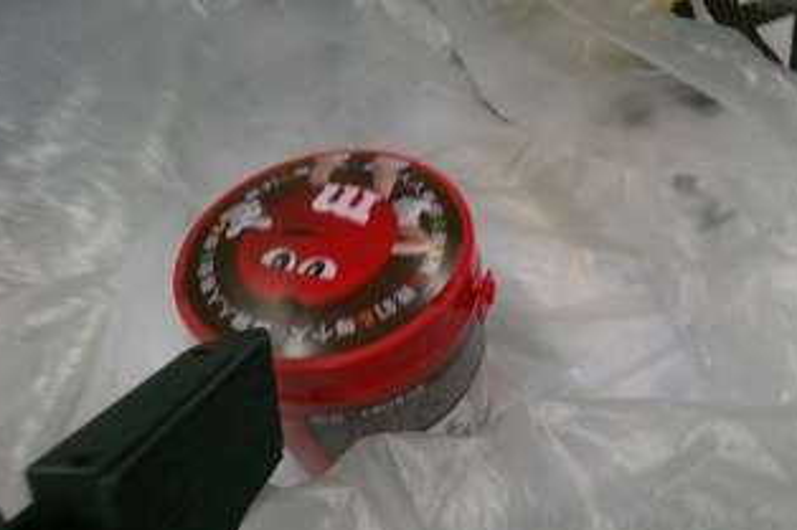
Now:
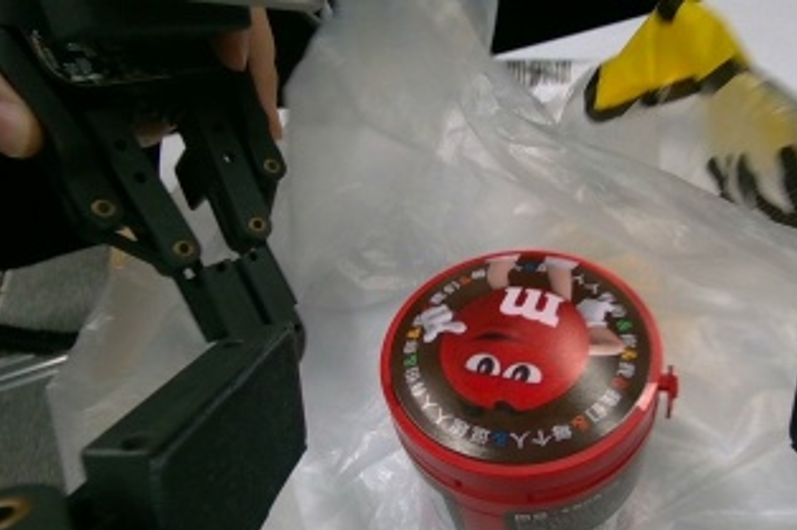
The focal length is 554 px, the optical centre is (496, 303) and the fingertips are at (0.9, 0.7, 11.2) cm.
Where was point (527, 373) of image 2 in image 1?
[322, 268]
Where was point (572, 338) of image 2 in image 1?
[379, 235]
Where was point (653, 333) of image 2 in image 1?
[468, 231]
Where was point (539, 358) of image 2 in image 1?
[338, 254]
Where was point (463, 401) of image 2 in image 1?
[250, 295]
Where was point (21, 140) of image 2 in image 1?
out of view
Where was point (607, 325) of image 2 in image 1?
[420, 224]
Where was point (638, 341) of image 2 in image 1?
[449, 239]
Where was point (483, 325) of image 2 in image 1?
[290, 221]
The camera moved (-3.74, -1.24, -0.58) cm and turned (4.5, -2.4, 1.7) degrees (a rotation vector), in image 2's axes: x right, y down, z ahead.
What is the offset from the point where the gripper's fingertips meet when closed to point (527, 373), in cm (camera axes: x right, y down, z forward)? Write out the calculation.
Match in image 1: (322, 268)
Lens distortion: small
Without the rotation = (322, 268) rotated by (-4.5, 2.4, -1.7) degrees = (347, 316)
Disparity in x = 347 - 527 = -180 px
Pixels from centre = 347 - 496 = -149 px
Depth = (focal length * move right - pixels from centre * move ahead) / disparity = (554 * (-3.74) - (-149) * (-0.58)) / (-180) = (-2071.96 - 86.42) / (-180) = -2158.38 / (-180) = 12.0 cm
Right of the camera = (x - centre x) * depth / focal length = (527 - 496) * 12.0 / 554 = 0.7 cm
Down from the camera = (y - centre y) * depth / focal length = (373 - 303) * 12.0 / 554 = 1.5 cm
Offset = (right, down, depth) - fingertips = (0.7, 1.5, 12.0) - (0.9, 0.7, 11.2) = (-0.2, 0.8, 0.8) cm
Between the fingers? maybe
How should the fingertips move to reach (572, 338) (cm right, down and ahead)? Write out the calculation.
Match in image 1: (379, 235)
Lens distortion: small
Without the rotation = (379, 235) rotated by (-4.5, 2.4, -1.7) degrees = (402, 282)
Disparity in x = 402 - 572 = -170 px
Pixels from centre = 402 - 496 = -94 px
Depth = (focal length * move right - pixels from centre * move ahead) / disparity = (554 * (-3.74) - (-94) * (-0.58)) / (-170) = (-2071.96 - 54.52) / (-170) = -2126.48 / (-170) = 12.5 cm
Right of the camera = (x - centre x) * depth / focal length = (572 - 496) * 12.5 / 554 = 1.7 cm
Down from the camera = (y - centre y) * depth / focal length = (338 - 303) * 12.5 / 554 = 0.8 cm
Offset = (right, down, depth) - fingertips = (1.7, 0.8, 12.5) - (0.9, 0.7, 11.2) = (0.8, 0.1, 1.3) cm
Between the fingers? maybe
